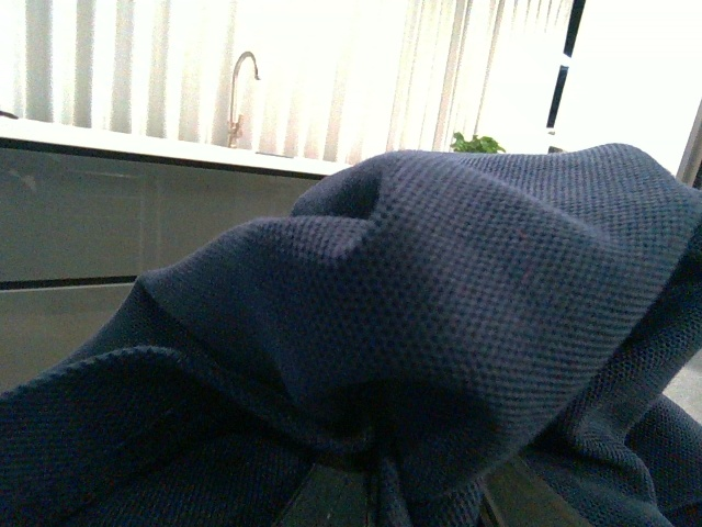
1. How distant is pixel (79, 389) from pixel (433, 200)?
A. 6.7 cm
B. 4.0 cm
A. 6.7 cm
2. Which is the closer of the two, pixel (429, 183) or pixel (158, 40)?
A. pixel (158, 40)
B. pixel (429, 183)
B. pixel (429, 183)
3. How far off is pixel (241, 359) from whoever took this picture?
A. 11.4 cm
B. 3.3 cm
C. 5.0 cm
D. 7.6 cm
D. 7.6 cm
